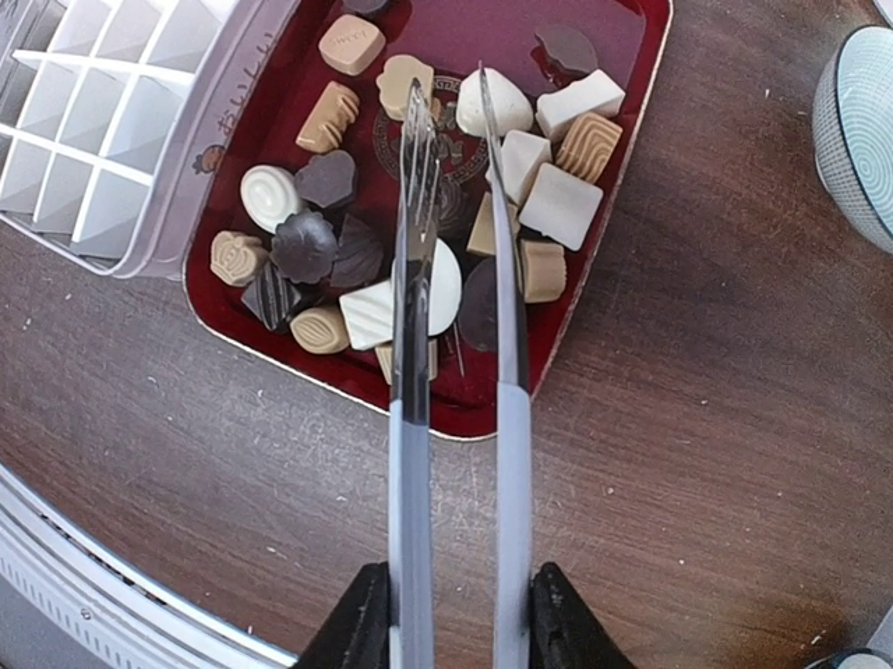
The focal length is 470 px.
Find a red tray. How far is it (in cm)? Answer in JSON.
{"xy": [491, 31], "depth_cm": 19.2}
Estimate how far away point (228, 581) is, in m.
0.226
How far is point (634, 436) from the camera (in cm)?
20.2
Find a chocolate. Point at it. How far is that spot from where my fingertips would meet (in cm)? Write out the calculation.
Where the fingertips would meet: pixel (461, 583), depth ~ 9.2 cm
Chocolate: pixel (304, 244), depth ~ 18.7 cm
Forward = object depth - fingertip depth = 18.7 - 9.2 = 9.5 cm
Right of the fingertips ~ -6.3 cm
Down from the fingertips ~ -9.0 cm
Straight-line distance = sqrt(forward**2 + right**2 + down**2) = sqrt(9.5**2 + (-6.3)**2 + (-9.0)**2) = 14.5 cm
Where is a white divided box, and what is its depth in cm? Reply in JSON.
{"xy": [98, 89], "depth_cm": 17.0}
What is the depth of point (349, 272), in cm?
18.1
